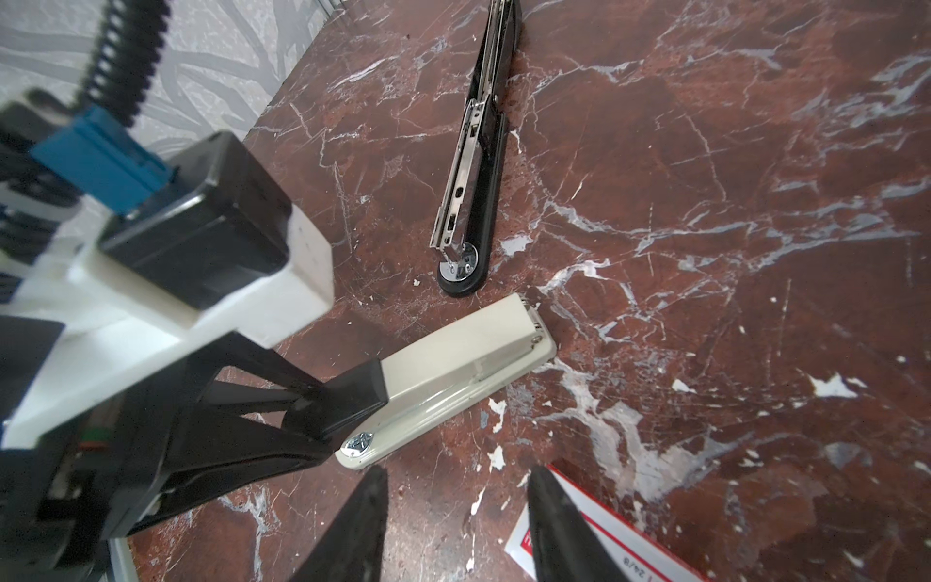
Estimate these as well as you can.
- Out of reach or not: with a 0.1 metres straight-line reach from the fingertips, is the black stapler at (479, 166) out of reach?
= yep
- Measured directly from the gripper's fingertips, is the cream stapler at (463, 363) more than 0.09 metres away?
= nope
